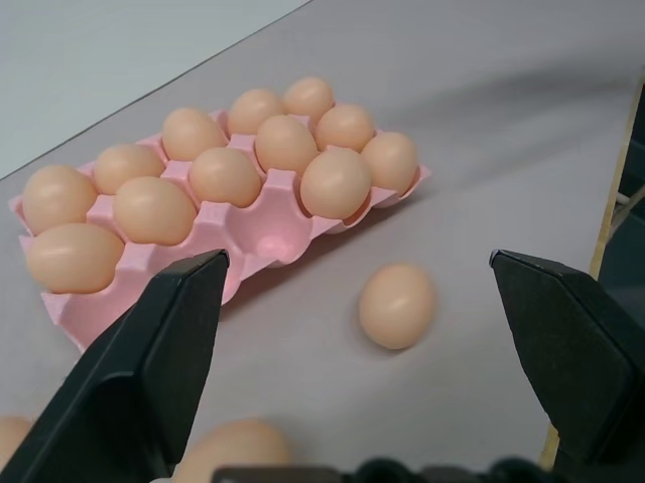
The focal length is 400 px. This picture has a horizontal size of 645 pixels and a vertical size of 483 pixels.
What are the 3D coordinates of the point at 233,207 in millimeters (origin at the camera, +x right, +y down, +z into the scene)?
(-50, -20, 224)

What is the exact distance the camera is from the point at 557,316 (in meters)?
0.077

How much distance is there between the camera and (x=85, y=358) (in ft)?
0.204

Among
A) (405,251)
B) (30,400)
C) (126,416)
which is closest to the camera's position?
(126,416)

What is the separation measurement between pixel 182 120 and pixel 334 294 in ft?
0.480

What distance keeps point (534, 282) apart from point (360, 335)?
5.41 inches

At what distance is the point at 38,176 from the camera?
0.222 m

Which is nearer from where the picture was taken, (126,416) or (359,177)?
(126,416)

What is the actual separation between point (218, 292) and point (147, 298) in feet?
0.078

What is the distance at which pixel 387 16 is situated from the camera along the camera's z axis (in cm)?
46.7

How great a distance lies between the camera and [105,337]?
65mm

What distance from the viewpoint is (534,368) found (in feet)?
0.276

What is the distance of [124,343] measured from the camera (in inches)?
2.47

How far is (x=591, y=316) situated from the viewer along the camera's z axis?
0.225 feet

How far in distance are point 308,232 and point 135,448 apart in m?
0.164

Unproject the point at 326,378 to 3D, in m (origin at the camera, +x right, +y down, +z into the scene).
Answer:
(0.002, 0.068, 0.199)

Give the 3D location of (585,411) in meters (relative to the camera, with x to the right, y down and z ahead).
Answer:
(0.046, 0.029, 0.068)

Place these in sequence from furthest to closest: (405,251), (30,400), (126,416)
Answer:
(405,251) > (30,400) > (126,416)

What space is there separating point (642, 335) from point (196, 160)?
21.6cm

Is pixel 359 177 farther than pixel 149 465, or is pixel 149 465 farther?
pixel 359 177

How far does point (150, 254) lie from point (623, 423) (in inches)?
7.79

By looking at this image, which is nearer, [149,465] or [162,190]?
[149,465]

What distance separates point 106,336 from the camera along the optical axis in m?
0.065
